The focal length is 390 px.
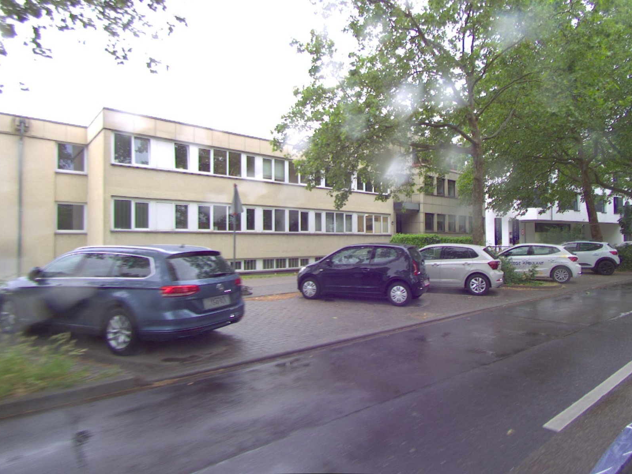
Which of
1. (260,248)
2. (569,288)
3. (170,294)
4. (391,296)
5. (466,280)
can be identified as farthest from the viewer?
(260,248)

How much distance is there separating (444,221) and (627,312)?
24490 millimetres

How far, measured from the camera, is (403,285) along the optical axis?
9294mm

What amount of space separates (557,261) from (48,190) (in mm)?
22071

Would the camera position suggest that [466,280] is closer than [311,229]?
Yes

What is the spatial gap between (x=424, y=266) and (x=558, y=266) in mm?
8054

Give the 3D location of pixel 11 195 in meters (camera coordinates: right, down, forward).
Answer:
(-13.57, -1.77, 17.75)

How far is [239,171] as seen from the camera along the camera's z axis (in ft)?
69.6

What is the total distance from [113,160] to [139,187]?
1494 mm

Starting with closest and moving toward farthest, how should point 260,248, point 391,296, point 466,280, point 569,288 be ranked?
point 391,296, point 466,280, point 569,288, point 260,248

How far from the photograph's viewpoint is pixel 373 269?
9651 millimetres

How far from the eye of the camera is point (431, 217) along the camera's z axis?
32964 mm

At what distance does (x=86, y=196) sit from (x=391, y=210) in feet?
62.7

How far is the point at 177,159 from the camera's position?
20.7m

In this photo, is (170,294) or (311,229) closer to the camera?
(170,294)

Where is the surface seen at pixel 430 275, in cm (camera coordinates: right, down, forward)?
(287, 93, 974)

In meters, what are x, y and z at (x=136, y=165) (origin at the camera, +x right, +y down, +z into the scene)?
(-8.03, -3.09, 17.74)

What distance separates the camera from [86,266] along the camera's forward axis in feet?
19.6

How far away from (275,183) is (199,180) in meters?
4.47

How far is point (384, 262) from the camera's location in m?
9.54

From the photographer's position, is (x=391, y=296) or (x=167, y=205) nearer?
(x=391, y=296)

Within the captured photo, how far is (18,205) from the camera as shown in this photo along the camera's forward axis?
706 inches

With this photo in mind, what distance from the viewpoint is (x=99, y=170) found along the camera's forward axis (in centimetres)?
1735
